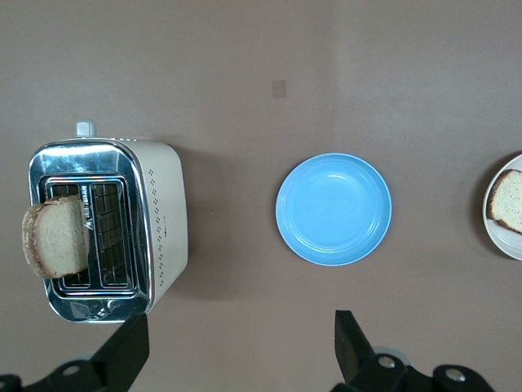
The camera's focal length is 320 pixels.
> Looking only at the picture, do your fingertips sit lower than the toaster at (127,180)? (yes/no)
yes
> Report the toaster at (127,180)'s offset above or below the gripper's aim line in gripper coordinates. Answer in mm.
up: 66 millimetres
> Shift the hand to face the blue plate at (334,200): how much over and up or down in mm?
right: 135 millimetres, then up: 26 millimetres
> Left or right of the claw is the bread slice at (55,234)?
left
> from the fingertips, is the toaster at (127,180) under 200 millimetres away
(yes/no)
no
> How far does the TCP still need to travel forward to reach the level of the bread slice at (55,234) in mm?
approx. 219 millimetres
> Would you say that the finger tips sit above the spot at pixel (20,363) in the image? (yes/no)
yes
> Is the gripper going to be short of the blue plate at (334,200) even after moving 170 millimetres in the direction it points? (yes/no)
yes
